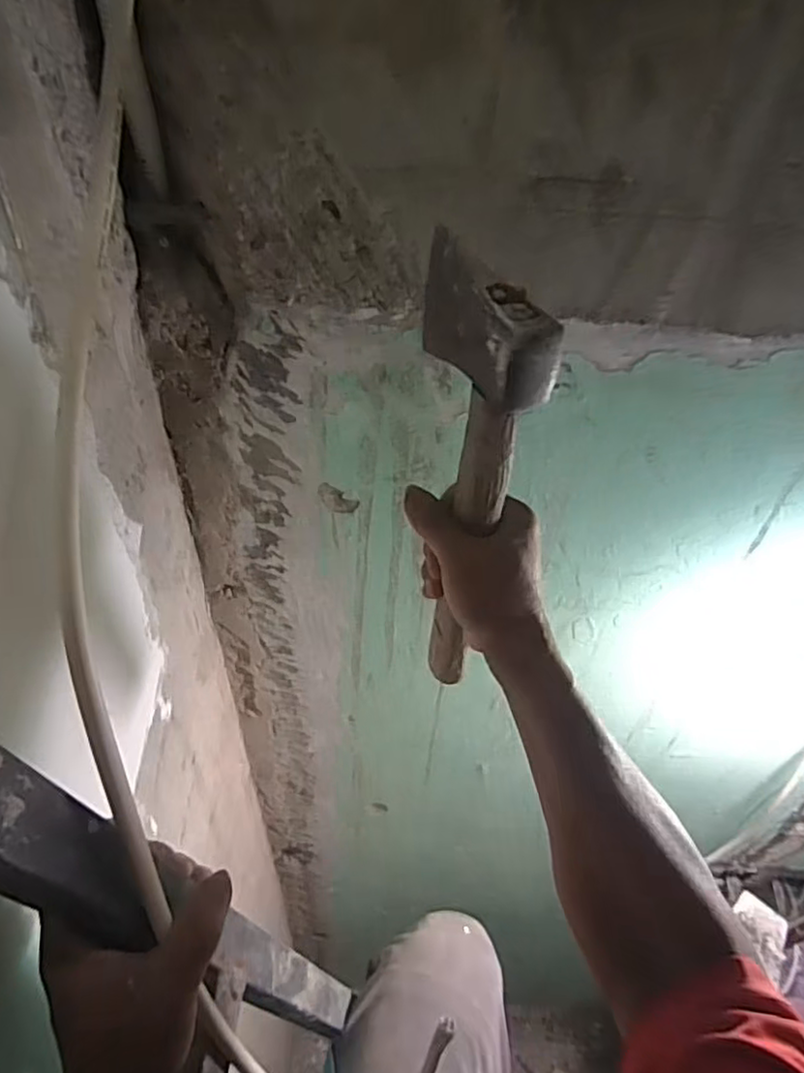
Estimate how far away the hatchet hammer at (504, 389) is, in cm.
42.1
